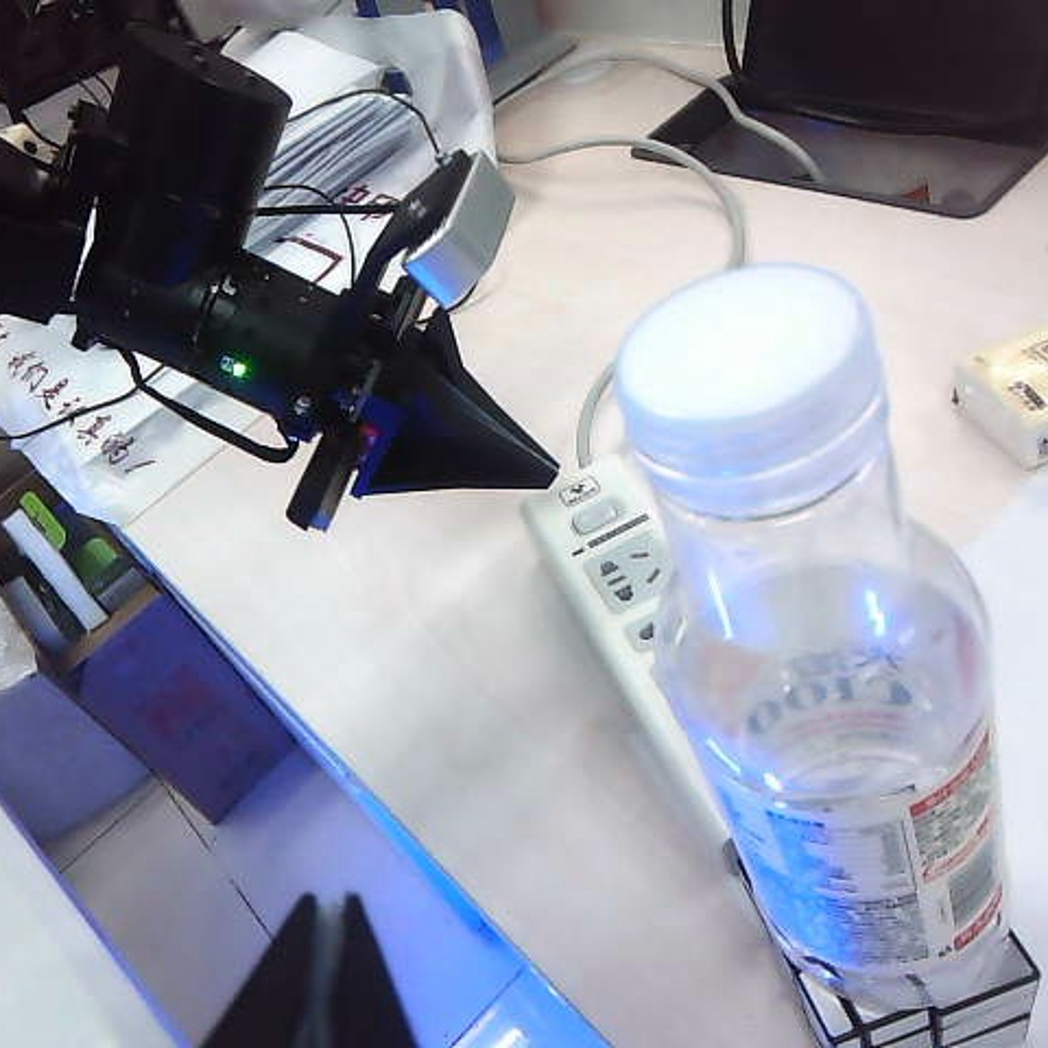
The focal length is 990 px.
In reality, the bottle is 0.06 m wide.
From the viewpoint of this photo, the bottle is 0.18 m away.
